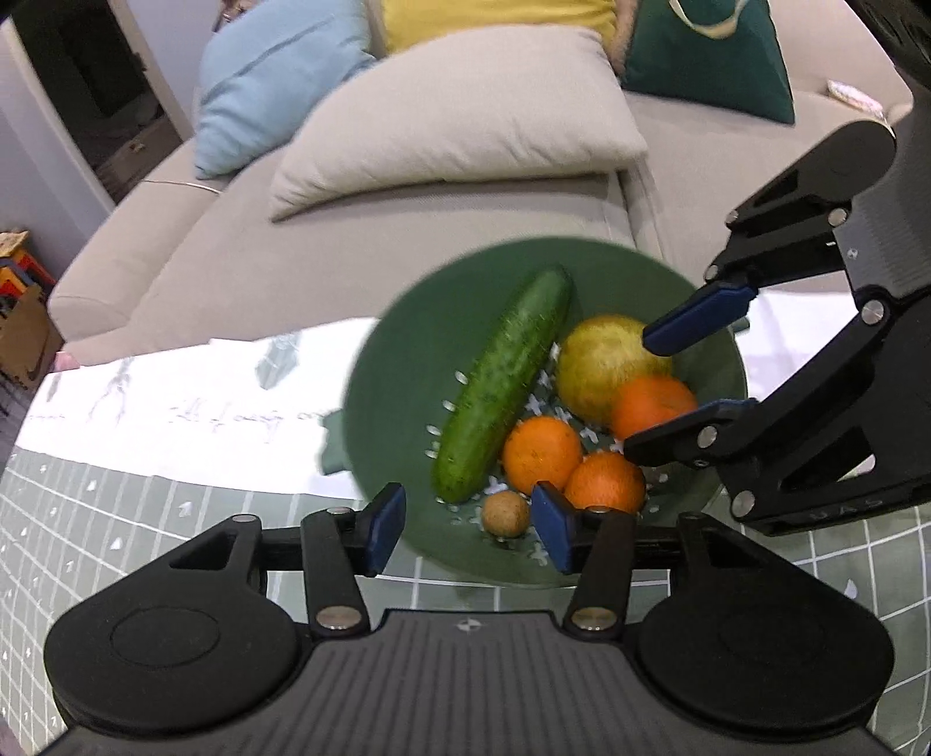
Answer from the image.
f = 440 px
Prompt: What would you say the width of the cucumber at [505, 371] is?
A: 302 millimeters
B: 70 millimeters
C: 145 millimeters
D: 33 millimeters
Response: D

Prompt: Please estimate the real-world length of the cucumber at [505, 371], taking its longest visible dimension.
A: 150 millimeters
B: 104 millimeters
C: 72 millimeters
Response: A

